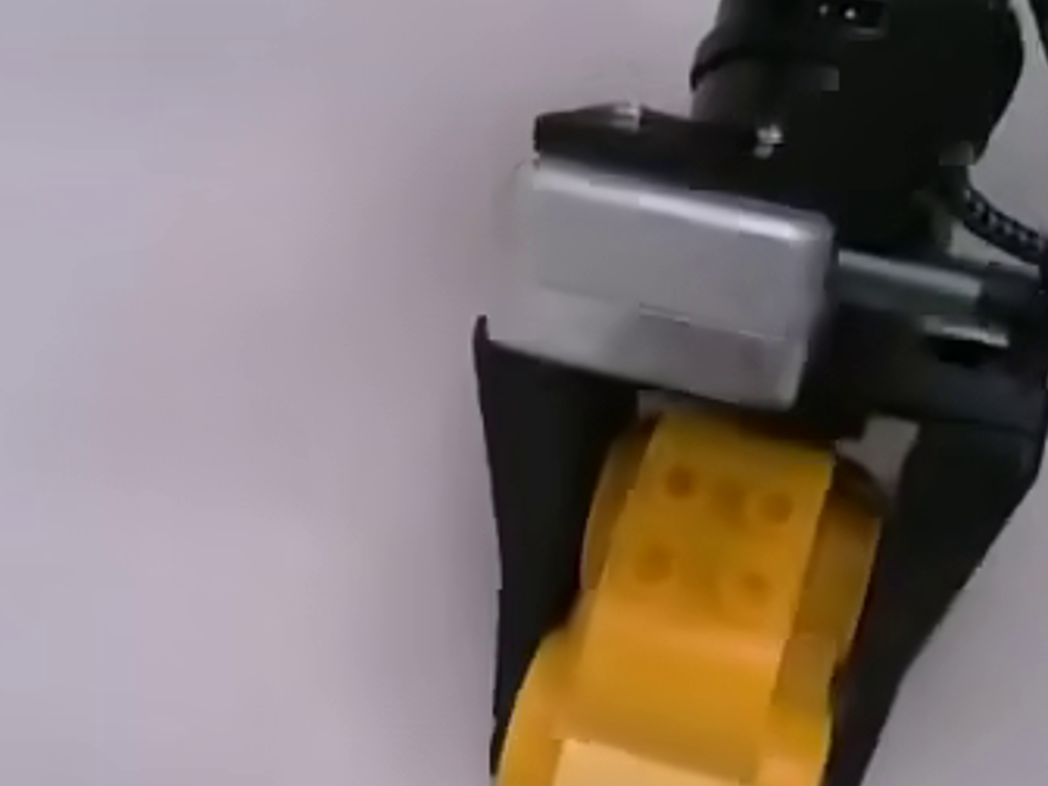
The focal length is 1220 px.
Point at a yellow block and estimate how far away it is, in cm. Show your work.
Position in the image: (672, 734)
Endpoints: (570, 622), (830, 701)
Apparent span = √((830 − 570)² + (701 − 622)²) = 272 px
Physical span ≈ 4.8 cm
Depth = focal length × physical span / apparent span = 1220 × 4.8 / 272 = 21.5 cm
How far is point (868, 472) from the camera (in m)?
0.226
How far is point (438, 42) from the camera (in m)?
0.351
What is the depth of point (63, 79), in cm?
33.7
